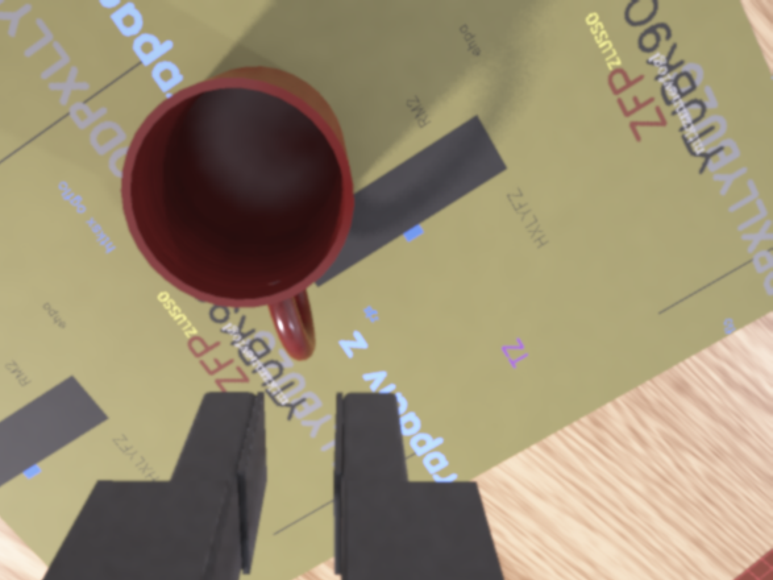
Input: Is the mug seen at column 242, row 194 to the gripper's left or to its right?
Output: left
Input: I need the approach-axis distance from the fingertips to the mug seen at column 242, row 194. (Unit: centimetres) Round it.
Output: 19 centimetres
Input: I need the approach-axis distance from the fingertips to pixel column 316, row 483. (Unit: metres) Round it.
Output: 0.19 metres
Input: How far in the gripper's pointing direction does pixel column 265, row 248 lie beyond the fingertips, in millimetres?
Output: 167 millimetres
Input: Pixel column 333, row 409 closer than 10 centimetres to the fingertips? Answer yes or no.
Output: no
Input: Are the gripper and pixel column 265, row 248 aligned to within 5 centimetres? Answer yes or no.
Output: yes
